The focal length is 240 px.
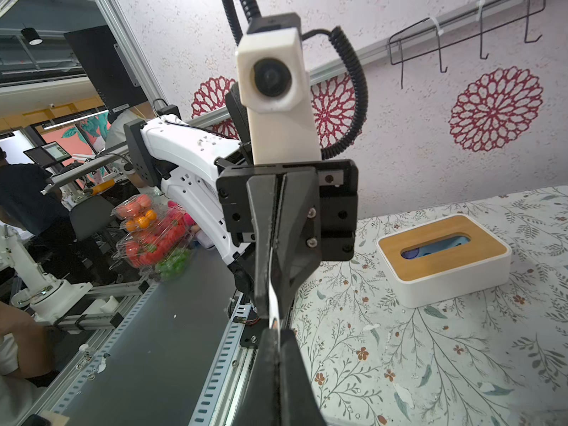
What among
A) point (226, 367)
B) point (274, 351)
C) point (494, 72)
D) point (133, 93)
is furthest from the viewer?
point (133, 93)

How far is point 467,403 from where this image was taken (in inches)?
11.99

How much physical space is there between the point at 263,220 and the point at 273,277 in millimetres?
32

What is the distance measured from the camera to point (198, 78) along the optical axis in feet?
2.08

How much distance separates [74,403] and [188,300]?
287 mm

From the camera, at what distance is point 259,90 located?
0.13 metres

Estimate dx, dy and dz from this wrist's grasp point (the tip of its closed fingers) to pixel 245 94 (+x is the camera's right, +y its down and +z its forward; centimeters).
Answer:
(-1.9, -10.8, 3.0)

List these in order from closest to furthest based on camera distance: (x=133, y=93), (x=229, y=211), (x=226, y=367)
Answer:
(x=229, y=211), (x=226, y=367), (x=133, y=93)

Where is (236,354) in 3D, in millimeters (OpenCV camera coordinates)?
(-94, 257, 467)

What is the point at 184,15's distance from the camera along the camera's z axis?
22.16 inches

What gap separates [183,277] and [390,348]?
611mm

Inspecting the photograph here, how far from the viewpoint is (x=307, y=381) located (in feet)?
0.23

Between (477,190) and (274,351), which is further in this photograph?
(477,190)

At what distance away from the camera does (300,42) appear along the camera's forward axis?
0.399 ft

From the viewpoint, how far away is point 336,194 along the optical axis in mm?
173

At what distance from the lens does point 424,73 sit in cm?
53.3

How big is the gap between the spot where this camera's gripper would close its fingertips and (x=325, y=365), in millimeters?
361

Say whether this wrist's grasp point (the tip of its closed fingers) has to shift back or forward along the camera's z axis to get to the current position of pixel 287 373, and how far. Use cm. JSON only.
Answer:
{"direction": "back", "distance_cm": 2.4}

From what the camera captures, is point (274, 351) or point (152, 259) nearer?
point (274, 351)

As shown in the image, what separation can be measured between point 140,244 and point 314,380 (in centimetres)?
61.3

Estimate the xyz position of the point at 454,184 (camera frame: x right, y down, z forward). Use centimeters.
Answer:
(45.7, -7.2, 64.7)

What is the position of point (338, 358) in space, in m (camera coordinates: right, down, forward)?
(0.089, 0.224, 0.399)

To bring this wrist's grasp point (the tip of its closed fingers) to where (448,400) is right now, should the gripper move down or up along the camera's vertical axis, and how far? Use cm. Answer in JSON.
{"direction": "down", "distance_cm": 17.5}

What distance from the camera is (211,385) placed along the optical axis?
437 mm

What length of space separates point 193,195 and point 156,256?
387 millimetres

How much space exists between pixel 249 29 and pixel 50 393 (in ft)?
2.76
